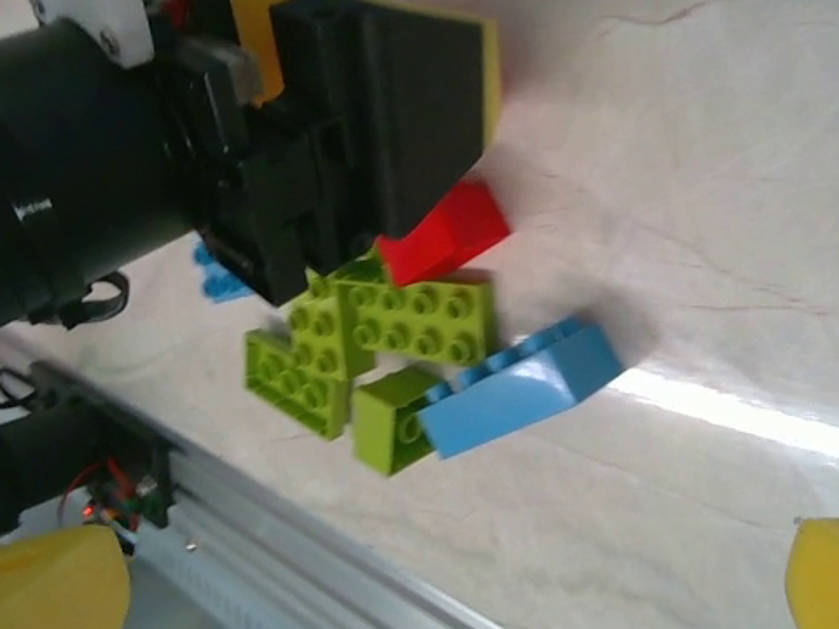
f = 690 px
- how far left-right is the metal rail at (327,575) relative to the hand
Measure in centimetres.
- 6.3 centimeters left
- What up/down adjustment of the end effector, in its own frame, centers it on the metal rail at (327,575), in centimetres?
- 21.8 centimeters down
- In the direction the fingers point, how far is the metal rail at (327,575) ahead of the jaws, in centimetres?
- 19.1 centimeters
